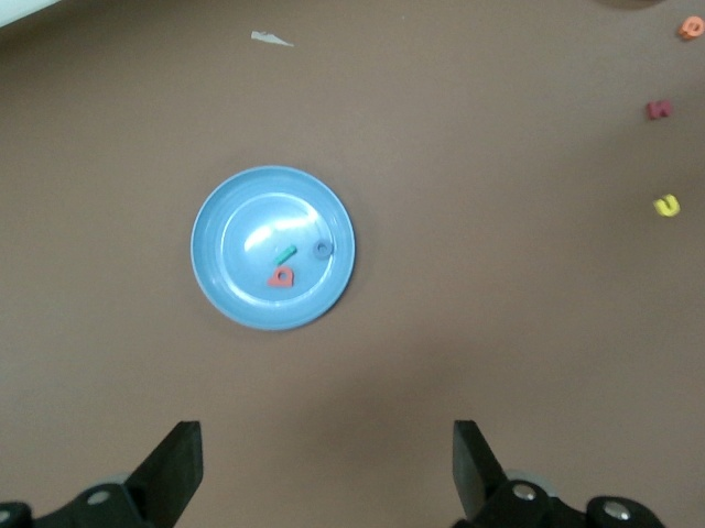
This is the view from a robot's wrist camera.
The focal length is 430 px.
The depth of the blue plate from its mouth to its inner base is 2cm.
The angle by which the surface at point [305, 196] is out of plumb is 66°.
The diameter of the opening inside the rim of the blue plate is 19cm.
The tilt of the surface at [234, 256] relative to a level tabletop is 2°.
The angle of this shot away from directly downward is 1°.
